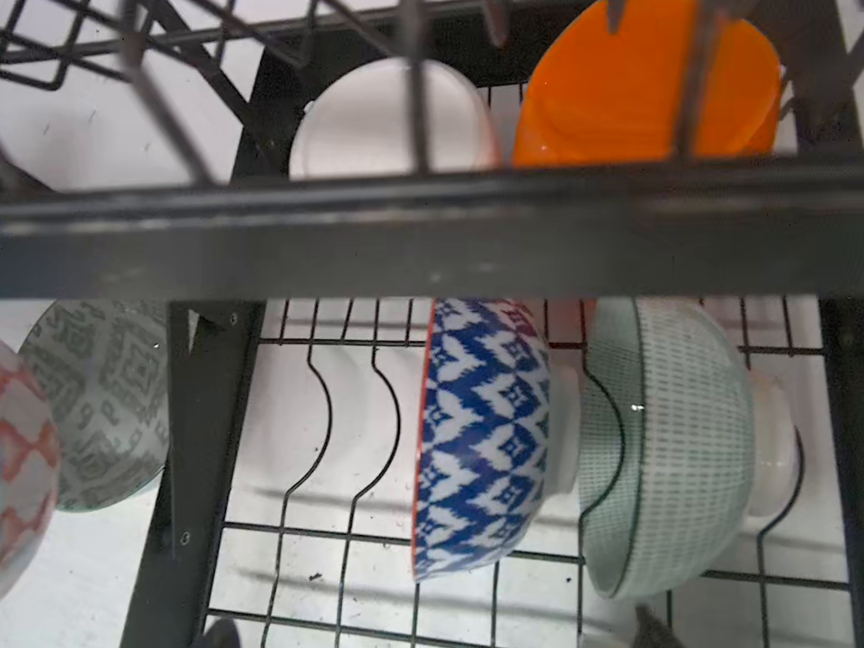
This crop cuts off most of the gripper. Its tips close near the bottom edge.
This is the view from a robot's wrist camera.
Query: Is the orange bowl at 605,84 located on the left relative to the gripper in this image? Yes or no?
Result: no
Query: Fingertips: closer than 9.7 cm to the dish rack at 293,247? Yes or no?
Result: yes
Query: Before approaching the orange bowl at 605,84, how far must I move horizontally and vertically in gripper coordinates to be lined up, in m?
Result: 0.069 m to the right, 0.066 m up
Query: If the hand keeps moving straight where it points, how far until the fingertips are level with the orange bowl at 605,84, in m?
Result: 0.176 m
